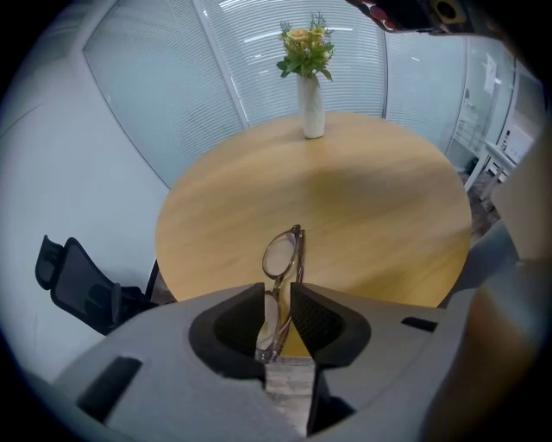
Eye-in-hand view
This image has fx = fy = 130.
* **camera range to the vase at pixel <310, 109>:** 29.2 cm
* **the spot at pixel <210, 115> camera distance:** 74.9 cm
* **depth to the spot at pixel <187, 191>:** 36.0 cm
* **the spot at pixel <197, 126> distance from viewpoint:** 79.8 cm
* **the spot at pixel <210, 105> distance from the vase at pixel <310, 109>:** 87.1 cm
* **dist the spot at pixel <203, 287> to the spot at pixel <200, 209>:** 18.2 cm
